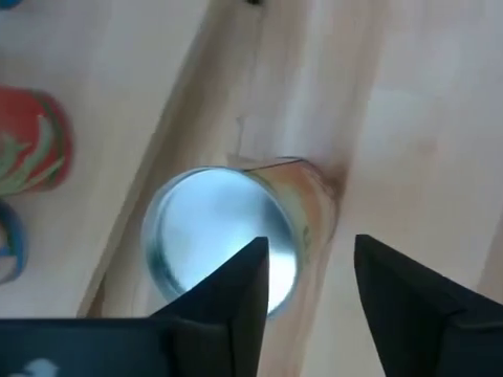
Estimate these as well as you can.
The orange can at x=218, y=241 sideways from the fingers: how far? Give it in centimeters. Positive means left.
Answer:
3.3
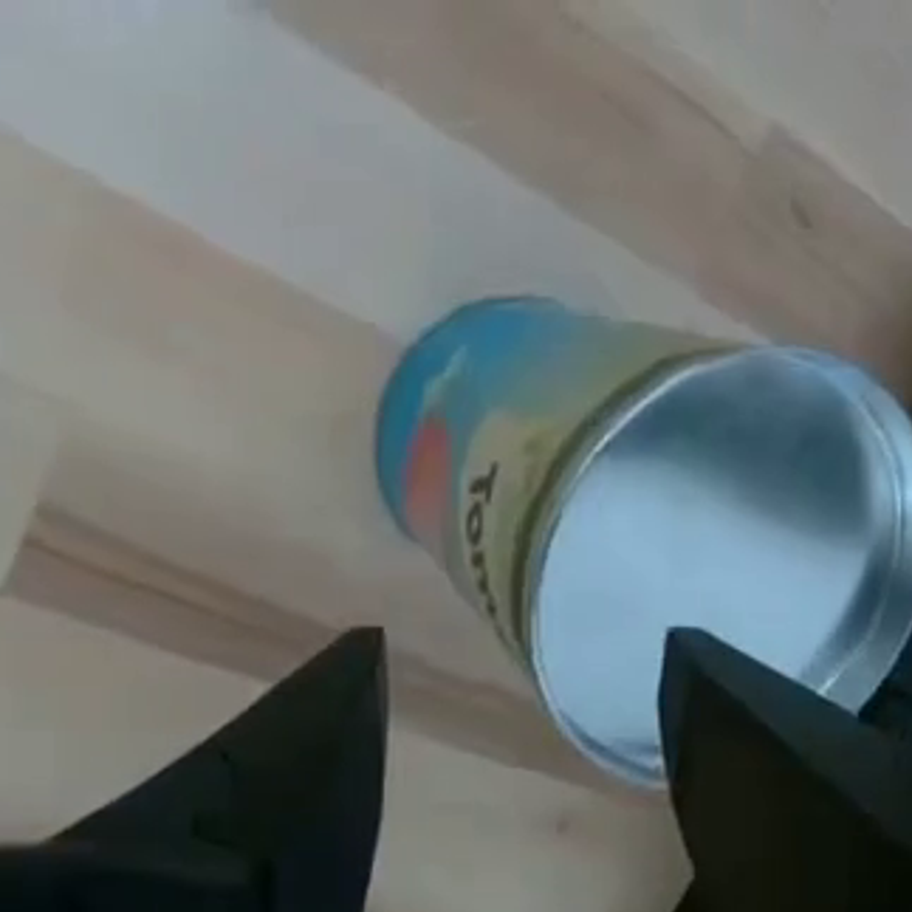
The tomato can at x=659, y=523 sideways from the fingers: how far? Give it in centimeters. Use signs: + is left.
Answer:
-1.8
